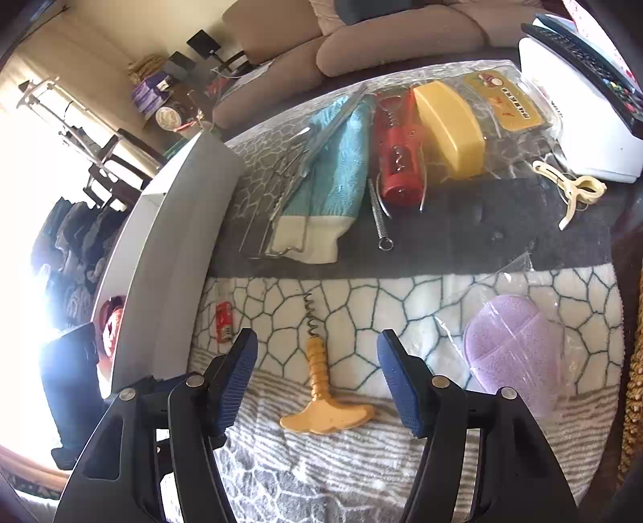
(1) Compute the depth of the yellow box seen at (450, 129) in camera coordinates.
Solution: 0.15m
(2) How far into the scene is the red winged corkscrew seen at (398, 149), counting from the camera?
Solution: 0.21m
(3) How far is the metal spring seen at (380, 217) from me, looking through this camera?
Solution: 0.21m
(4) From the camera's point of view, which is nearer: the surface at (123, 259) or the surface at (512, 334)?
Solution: the surface at (512, 334)
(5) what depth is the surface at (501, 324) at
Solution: 0.12m
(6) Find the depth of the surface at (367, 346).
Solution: 0.18m
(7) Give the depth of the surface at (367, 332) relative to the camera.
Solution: 0.18m
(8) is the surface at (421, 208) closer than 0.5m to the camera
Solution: yes
